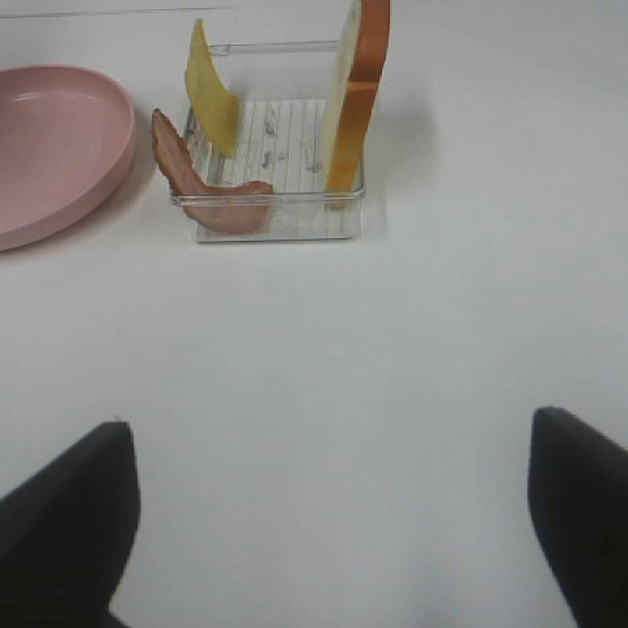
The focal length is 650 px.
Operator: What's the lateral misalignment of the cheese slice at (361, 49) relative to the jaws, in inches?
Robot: right 1.1
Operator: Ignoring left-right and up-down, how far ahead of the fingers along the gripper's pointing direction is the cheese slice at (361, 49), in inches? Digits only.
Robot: 13.1
